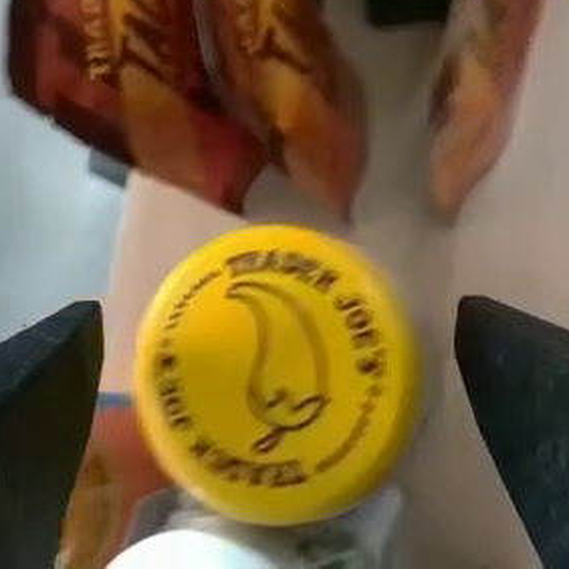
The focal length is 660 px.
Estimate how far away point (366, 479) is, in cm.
10.0
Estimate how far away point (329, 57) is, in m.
0.184
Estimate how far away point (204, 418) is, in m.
0.109
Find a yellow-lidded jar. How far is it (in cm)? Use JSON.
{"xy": [277, 372], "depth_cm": 10.7}
